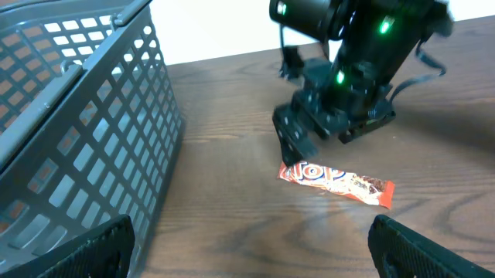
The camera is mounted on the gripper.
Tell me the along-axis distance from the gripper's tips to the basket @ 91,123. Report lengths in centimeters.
Approx. 15 centimeters.
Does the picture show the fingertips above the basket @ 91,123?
No.
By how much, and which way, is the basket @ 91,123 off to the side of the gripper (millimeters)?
Probably 151 millimeters left.
